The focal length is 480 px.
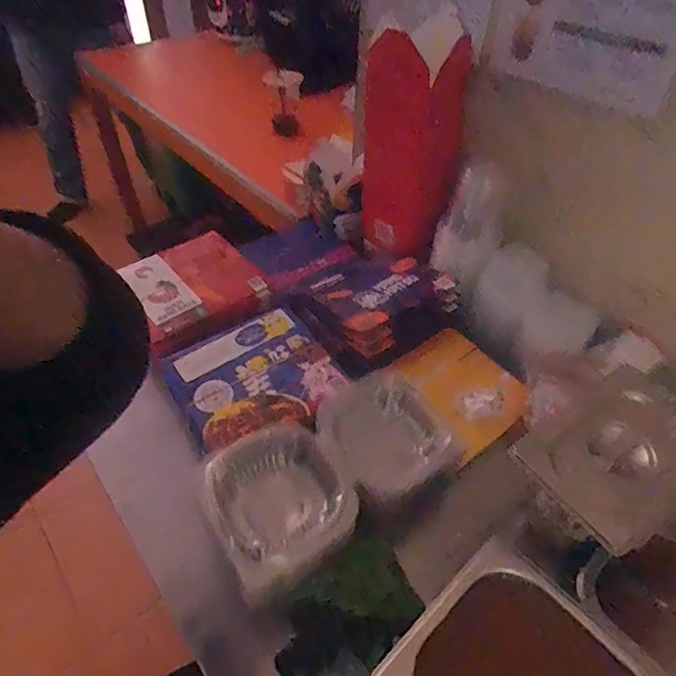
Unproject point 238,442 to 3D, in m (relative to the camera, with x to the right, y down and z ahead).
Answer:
(-0.095, 0.099, 0.457)

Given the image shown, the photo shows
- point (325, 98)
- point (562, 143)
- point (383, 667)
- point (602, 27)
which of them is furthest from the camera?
point (325, 98)

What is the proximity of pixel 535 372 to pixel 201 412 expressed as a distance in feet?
1.307

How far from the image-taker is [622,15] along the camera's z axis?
481mm

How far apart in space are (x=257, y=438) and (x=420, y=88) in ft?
1.541

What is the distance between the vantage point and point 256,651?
430mm

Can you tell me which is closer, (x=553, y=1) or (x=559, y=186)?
(x=553, y=1)

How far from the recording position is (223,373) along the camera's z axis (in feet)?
1.816

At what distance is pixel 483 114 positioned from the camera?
2.005 ft

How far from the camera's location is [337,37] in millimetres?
1059

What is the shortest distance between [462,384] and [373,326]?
142 mm

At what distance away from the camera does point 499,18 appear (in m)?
0.564

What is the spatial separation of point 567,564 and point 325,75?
3.541ft

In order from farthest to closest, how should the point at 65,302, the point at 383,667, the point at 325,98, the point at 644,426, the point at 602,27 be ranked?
1. the point at 325,98
2. the point at 602,27
3. the point at 644,426
4. the point at 383,667
5. the point at 65,302

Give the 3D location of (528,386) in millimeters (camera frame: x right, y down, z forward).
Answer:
(233, 60, 589)

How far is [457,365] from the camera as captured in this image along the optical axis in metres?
0.640

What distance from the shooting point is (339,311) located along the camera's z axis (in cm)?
63.4

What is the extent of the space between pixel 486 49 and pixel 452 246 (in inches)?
9.39

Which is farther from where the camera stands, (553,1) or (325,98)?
(325,98)

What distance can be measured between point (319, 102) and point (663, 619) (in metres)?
1.164

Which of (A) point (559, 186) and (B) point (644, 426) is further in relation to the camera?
(A) point (559, 186)

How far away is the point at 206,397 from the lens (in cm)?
53.6

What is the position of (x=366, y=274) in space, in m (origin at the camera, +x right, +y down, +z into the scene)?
(0.041, -0.090, 0.685)
